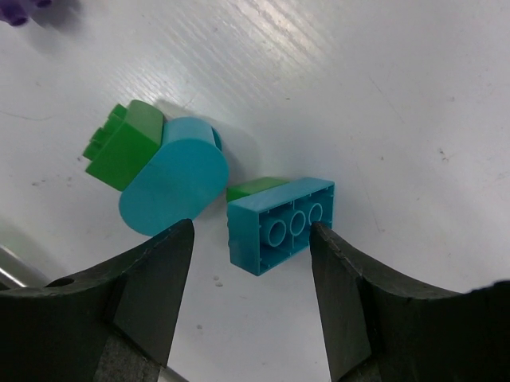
<question>Reading the photo as a north-up map, which of the teal-blue lego at (279, 223) or the green brick at (119, 147) would you reach first when walking in from its southern edge?</question>
<answer>the teal-blue lego</answer>
<question>If the green brick at (119, 147) should be pushed away from the teal-blue lego at (279, 223), do the fingers go on its left or right side in the camera image?</question>
<answer>right</answer>
<question>If the green brick at (119, 147) tows the teal-blue lego at (279, 223) behind it, which way is the pair heading in the image, left or right?</question>
<answer>left</answer>
